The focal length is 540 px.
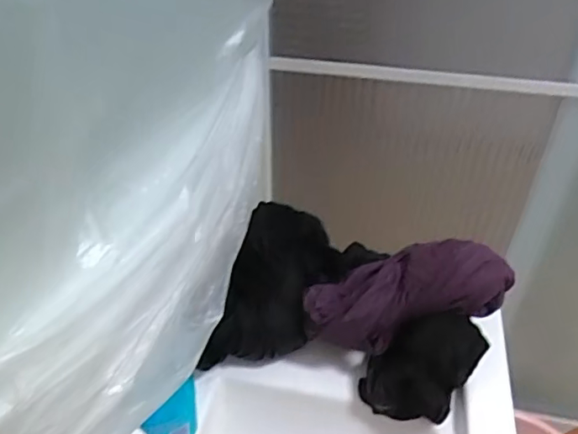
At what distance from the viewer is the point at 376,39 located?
0.994 metres

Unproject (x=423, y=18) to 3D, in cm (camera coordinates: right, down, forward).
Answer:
(24.9, -36.7, 100.1)

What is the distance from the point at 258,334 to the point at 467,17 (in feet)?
2.469

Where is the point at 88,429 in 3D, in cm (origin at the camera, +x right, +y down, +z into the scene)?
(-10.1, 10.7, 26.9)

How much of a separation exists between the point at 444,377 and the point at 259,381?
0.229m

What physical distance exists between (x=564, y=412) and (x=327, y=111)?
3.095 ft

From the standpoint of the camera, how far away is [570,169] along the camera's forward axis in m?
0.992

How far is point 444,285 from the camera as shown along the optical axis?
0.632m

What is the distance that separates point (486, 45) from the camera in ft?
3.752

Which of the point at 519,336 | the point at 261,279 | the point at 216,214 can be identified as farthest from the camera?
the point at 519,336

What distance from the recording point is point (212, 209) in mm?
377

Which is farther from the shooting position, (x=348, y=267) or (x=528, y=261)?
(x=528, y=261)

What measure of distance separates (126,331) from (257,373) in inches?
17.14

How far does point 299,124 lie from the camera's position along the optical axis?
1022mm

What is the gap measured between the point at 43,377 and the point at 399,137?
3.034ft

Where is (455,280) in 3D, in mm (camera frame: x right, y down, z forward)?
(194, 74, 631)

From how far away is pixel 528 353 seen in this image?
1223 millimetres

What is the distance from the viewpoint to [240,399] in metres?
0.690

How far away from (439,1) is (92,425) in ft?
3.076

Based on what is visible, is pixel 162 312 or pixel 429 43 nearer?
pixel 162 312

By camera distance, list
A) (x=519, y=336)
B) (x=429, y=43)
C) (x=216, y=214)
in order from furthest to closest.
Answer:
1. (x=519, y=336)
2. (x=429, y=43)
3. (x=216, y=214)

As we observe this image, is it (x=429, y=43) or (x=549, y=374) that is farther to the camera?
(x=549, y=374)

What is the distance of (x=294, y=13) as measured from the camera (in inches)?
31.93
